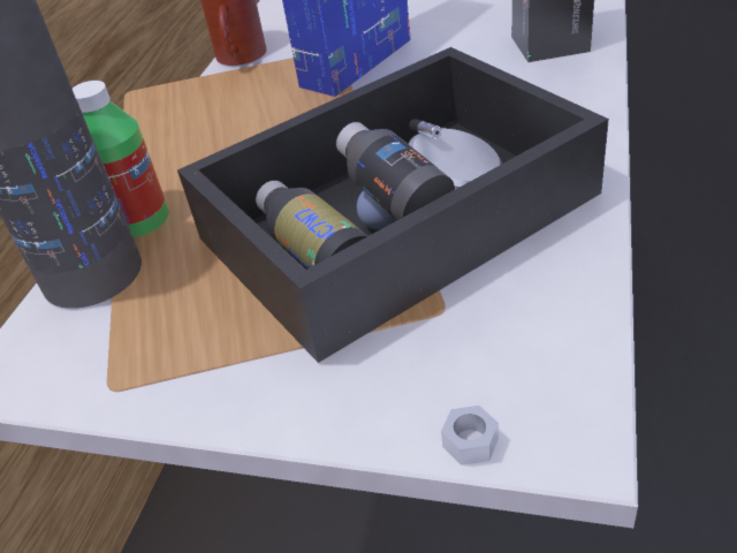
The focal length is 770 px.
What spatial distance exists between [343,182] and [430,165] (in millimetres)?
158

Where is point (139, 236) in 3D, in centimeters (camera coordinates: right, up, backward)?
(-21.1, 3.7, -71.4)

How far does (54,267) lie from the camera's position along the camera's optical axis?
0.62 metres

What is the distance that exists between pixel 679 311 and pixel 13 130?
1497mm

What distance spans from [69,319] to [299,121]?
0.26 metres

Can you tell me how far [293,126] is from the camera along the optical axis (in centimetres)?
68.2

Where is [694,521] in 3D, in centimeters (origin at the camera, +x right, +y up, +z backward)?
(56.2, -42.1, -133.0)

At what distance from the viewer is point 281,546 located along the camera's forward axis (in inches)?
54.57

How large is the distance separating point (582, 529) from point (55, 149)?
1.12m

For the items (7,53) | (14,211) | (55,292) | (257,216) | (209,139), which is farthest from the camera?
(209,139)

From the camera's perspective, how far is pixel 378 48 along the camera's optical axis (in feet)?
2.97

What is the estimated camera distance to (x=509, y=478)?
48.1 cm

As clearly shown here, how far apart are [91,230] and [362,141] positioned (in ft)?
0.74

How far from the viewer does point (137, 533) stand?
1.44m

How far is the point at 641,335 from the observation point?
1657 millimetres

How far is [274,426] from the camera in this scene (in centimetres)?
53.3

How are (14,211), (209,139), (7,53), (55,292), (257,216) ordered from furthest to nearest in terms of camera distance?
(209,139)
(257,216)
(55,292)
(14,211)
(7,53)

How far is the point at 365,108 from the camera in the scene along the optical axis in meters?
0.72

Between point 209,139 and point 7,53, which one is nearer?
point 7,53

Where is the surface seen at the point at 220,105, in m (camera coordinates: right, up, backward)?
(-0.170, 0.196, -0.886)

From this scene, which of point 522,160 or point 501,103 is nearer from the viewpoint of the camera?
point 522,160

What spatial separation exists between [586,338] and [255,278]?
0.26m
